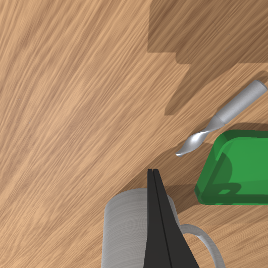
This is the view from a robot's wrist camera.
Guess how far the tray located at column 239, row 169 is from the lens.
8.1 in.
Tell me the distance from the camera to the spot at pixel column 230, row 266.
14.3 in.
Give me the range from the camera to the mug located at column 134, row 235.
6.8 in.
